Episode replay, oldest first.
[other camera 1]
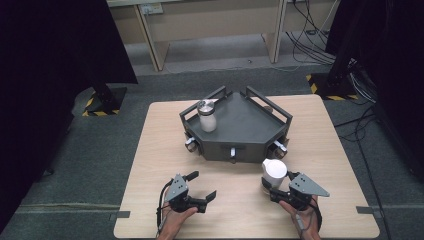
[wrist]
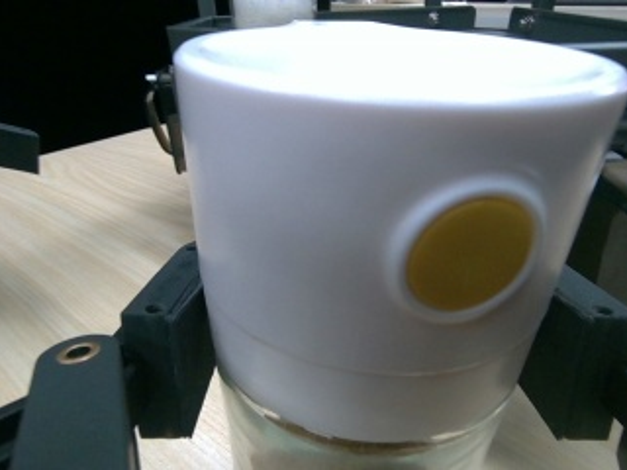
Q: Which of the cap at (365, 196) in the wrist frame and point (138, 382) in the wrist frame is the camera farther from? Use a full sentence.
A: Between the cap at (365, 196) in the wrist frame and point (138, 382) in the wrist frame, the one lying at greater depth is point (138, 382) in the wrist frame.
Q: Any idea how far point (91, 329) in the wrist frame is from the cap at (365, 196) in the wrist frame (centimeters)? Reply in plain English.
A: Straight-line distance, point (91, 329) in the wrist frame to the cap at (365, 196) in the wrist frame: 22 cm.
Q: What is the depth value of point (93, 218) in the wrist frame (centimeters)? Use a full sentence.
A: The photo places point (93, 218) in the wrist frame at a depth of 34 cm.
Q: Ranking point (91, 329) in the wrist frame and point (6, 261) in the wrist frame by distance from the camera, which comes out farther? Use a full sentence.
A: Comparing how far point (91, 329) in the wrist frame and point (6, 261) in the wrist frame are from the camera, the farther is point (6, 261) in the wrist frame.
